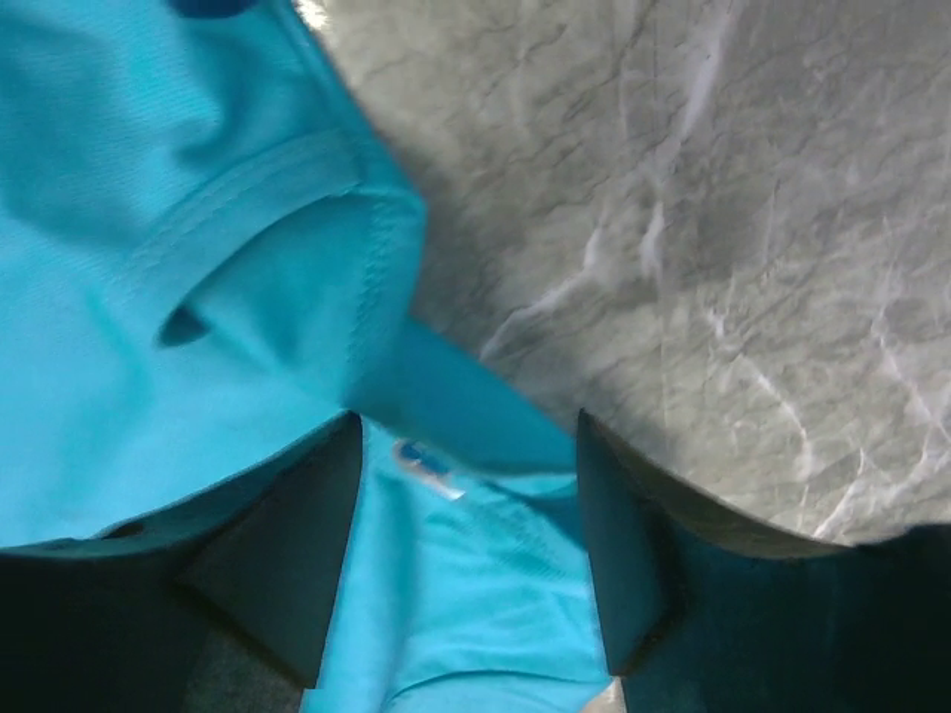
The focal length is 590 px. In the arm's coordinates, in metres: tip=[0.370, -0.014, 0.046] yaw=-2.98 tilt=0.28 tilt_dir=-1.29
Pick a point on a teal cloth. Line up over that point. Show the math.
Teal cloth: pixel (213, 223)
Spot straight below the gripper: (472, 368)
Error right in the image ≈ -0.050 m
Error up in the image ≈ 0.056 m
Image right, in the arm's axes = (cos(yaw), sin(yaw)) = (cos(-2.98), sin(-2.98)) = (-0.987, -0.161)
Image up, in the arm's axes = (-sin(yaw), cos(yaw)) = (0.161, -0.987)
Move = error right · image right + error up · image up = -0.050 · (-0.987, -0.161) + 0.056 · (0.161, -0.987) = (0.058, -0.047) m
Goal = tip + move = (0.370, -0.014) + (0.058, -0.047) = (0.428, -0.061) m
Length of the move = √(0.058² + (-0.047)²) = 0.075 m
Lined up before moving (within 0.02 m)? 0.075 ≥ 0.02, so no
